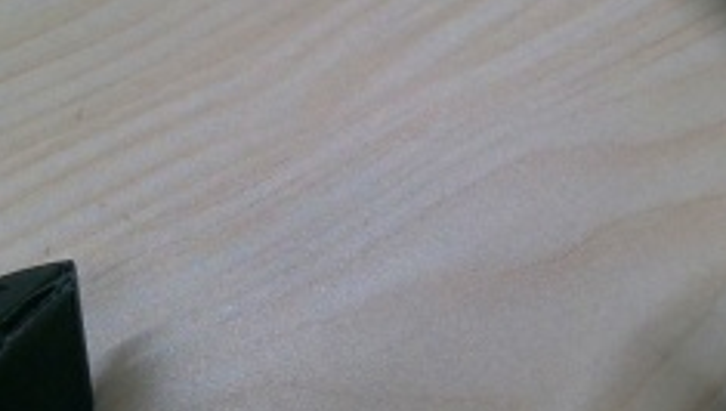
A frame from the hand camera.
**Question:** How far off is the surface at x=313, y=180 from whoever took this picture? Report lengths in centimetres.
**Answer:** 11.4

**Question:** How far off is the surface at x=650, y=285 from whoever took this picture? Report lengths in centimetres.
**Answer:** 10.5

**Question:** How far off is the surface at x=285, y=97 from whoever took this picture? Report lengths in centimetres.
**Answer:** 12.3

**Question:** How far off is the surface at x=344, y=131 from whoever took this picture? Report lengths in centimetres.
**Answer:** 12.0

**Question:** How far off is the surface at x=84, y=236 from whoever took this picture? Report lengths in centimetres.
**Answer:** 10.9

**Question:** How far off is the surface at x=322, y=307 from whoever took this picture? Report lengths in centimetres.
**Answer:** 10.3

